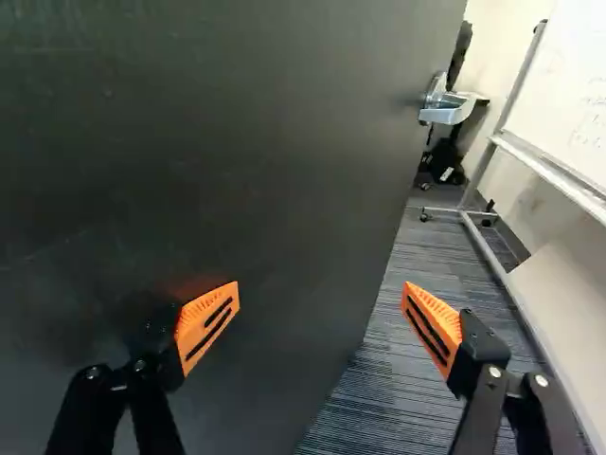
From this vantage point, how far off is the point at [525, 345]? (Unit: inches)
~40.9in
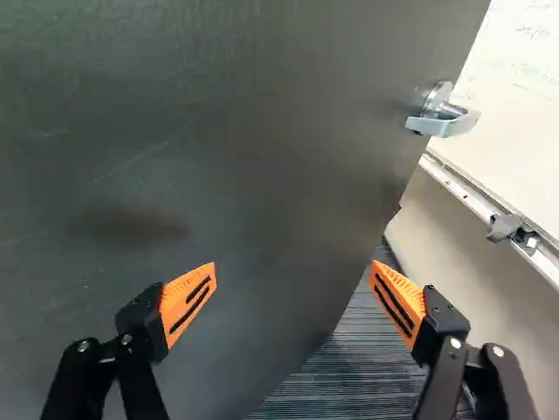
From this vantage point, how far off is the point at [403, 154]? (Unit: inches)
~15.1in
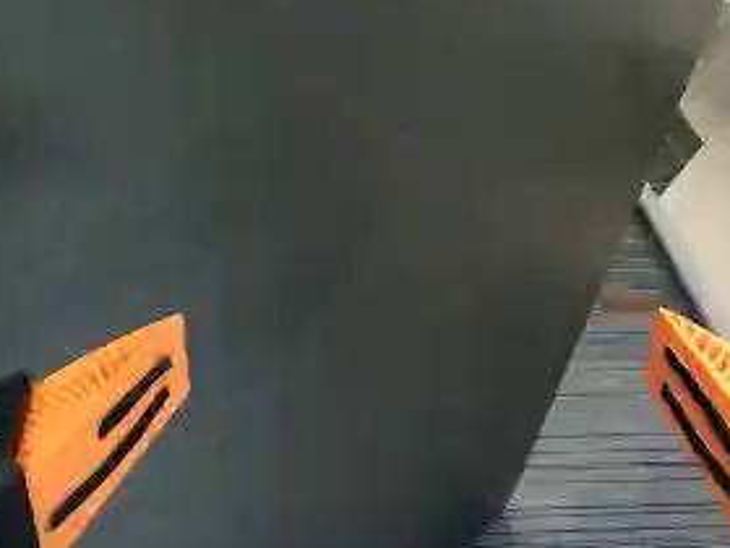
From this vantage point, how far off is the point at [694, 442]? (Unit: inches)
~6.3in
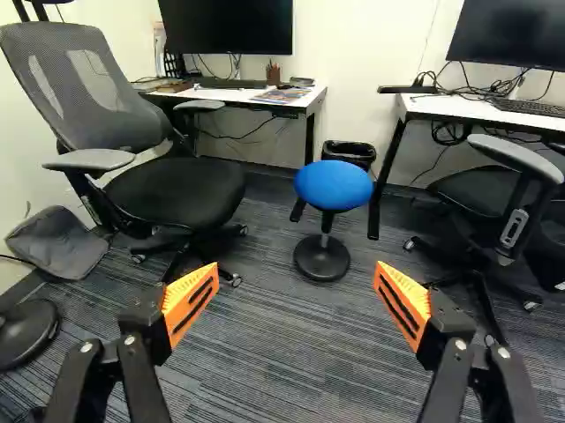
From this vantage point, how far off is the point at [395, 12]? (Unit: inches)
~45.2in
